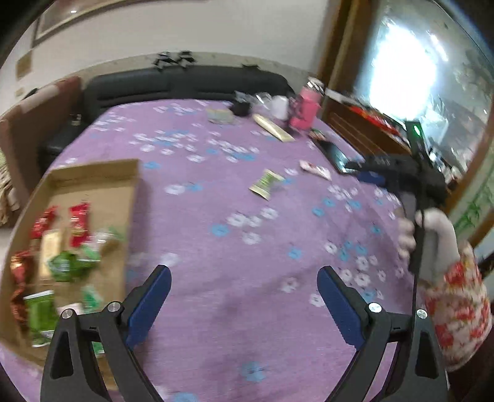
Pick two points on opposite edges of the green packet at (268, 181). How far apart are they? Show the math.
Actual size ≈ 4.8 cm
Edge pixels: (257, 195), (275, 173)
Apparent size = √((275 - 257)² + (195 - 173)²) = 28 px
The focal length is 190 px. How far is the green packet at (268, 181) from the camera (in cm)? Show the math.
Distance = focal length × actual size / apparent size = 190 × 4.8 / 28 = 32.6 cm
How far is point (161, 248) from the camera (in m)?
0.207
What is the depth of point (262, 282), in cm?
20.2
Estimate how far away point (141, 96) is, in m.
1.089
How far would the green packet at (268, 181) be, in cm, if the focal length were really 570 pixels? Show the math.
Distance = focal length × actual size / apparent size = 570 × 4.8 / 28 = 97.7 cm
